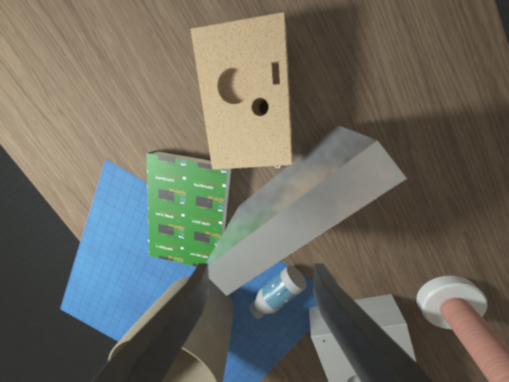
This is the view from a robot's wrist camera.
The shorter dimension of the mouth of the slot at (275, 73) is 0.008 metres.
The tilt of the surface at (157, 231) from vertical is 90°.
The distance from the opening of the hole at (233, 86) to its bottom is 0.013 metres.
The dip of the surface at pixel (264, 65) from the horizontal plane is 0°.
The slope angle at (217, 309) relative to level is 82°.
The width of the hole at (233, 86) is 0.040 metres.
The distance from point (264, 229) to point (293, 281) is 0.211 metres.
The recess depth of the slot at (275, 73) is 0.012 metres.
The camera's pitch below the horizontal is 69°.
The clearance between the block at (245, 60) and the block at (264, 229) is 0.008 metres.
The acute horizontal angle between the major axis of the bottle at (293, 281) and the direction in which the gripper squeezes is 50°.
